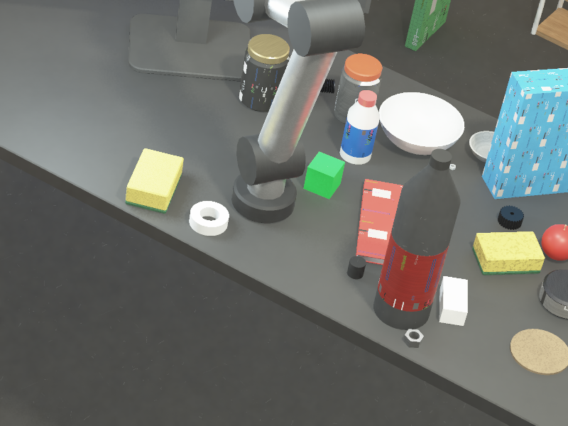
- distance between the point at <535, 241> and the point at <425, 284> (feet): 0.9
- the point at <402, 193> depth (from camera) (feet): 8.0
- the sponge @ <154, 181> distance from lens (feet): 8.8
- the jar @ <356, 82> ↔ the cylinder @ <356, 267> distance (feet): 1.3
